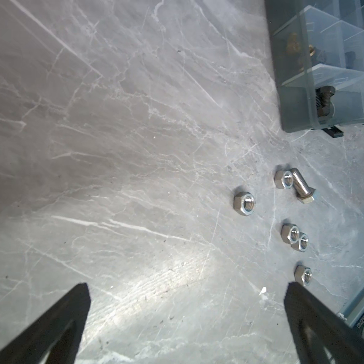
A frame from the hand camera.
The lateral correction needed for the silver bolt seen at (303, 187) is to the right.
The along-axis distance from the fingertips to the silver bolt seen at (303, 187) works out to 7in.
